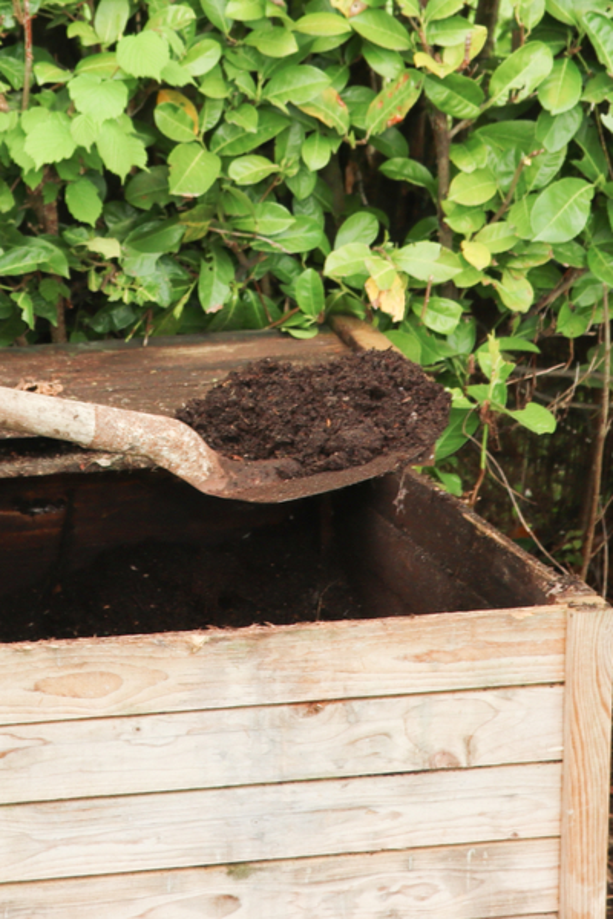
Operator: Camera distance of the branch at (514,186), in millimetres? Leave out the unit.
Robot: 1482
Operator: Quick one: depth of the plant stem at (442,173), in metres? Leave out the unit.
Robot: 1.533
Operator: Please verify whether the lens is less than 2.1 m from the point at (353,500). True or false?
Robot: true
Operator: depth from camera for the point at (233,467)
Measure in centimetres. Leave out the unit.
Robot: 119.8
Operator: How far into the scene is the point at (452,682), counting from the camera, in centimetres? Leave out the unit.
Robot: 105.4
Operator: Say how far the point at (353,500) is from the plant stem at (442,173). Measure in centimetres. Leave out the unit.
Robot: 40.1
